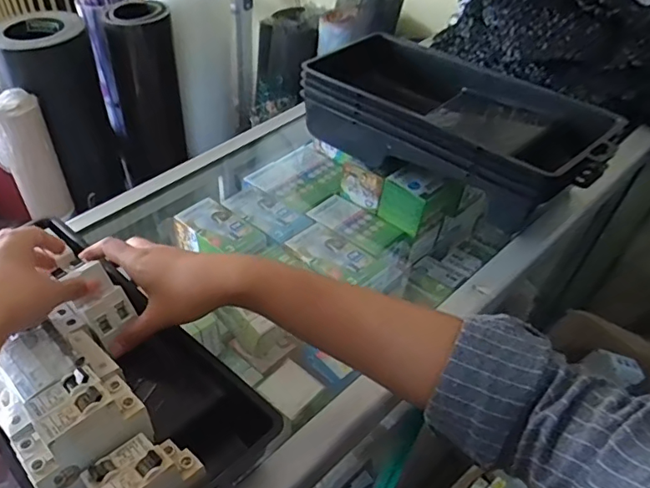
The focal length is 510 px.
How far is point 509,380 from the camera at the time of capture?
0.317m

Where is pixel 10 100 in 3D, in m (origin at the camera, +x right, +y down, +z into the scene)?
(-0.705, -0.321, 1.097)

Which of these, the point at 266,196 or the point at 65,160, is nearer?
the point at 266,196

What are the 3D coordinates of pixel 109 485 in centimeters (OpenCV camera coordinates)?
(-12.2, 13.6, 25.8)

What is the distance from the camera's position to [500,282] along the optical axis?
0.526 m

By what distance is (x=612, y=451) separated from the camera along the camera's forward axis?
0.894 ft

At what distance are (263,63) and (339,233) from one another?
1.060 meters

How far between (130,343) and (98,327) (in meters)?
0.028

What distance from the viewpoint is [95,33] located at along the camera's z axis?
1.352 meters

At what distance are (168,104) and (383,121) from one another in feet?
3.189

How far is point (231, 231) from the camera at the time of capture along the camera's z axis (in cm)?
65.9

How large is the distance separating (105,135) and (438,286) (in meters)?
1.070

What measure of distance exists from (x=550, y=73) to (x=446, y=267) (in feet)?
1.069

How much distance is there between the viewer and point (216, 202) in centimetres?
70.4

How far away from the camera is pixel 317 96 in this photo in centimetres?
66.7

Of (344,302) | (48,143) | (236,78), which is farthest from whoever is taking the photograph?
(236,78)

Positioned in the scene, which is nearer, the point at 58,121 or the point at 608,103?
the point at 608,103

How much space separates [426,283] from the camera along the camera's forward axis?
0.707 m

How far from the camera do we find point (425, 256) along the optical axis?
760mm

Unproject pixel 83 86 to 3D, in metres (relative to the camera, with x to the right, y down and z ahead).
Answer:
(-0.615, -0.396, 1.277)

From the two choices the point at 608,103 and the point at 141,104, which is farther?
the point at 141,104

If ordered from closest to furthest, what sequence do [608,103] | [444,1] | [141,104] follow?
[608,103]
[141,104]
[444,1]

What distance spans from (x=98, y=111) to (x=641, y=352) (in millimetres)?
1344
